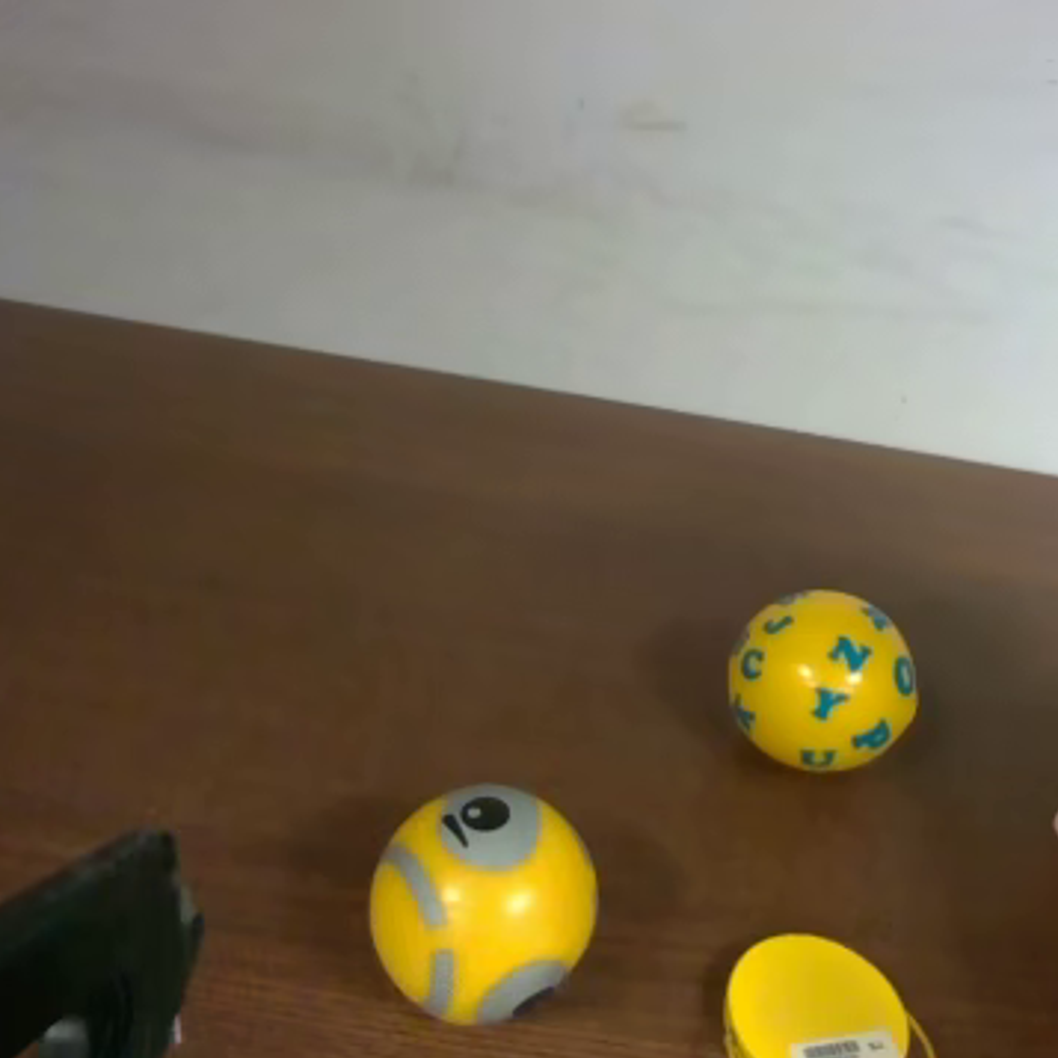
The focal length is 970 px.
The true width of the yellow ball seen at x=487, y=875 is 5.5 cm.
